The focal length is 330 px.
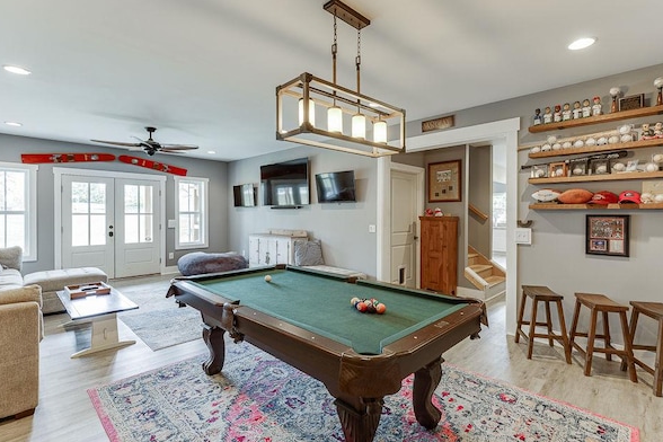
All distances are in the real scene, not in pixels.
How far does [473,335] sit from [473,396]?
31.3 inches

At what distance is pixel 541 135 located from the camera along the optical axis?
3357 mm

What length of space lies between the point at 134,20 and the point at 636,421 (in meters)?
4.13

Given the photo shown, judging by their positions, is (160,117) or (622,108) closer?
(622,108)

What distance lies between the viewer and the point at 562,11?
80.1 inches

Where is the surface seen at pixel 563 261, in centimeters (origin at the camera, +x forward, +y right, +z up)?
(327, 227, -39)

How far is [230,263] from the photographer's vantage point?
6.33 meters

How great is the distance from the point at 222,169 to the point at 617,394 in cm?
773

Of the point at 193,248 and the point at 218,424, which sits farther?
the point at 193,248

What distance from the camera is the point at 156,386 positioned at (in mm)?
2590

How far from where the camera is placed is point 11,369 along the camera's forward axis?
2.18m

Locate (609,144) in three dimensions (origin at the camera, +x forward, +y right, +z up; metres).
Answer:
(2.91, 2.44, 0.67)

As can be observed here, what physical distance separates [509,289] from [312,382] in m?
2.33

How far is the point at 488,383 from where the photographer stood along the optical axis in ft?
8.61

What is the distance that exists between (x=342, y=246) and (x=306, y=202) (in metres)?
1.13

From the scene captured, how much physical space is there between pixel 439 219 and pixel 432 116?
169 cm

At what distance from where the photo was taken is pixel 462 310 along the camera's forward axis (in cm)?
197

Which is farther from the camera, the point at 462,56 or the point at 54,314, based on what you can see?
the point at 54,314

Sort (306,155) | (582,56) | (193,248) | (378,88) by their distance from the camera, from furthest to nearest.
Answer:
(193,248)
(306,155)
(378,88)
(582,56)

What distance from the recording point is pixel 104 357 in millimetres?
3085

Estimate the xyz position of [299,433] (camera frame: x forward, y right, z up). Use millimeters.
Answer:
(2048, -196, -1293)

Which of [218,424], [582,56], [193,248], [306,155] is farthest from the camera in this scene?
[193,248]

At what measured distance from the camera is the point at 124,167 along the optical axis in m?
6.60
